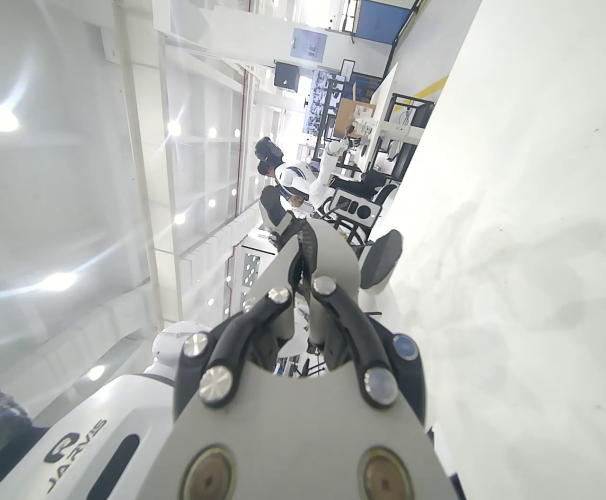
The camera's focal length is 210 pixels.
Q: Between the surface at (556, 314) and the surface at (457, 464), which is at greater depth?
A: the surface at (457, 464)
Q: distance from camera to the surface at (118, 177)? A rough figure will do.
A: about 286 centimeters
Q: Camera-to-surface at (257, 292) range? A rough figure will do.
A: about 9 centimeters
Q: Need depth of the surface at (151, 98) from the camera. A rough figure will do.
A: about 267 centimeters
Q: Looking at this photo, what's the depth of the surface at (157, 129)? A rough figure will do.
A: about 281 centimeters
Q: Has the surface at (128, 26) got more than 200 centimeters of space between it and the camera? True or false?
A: true
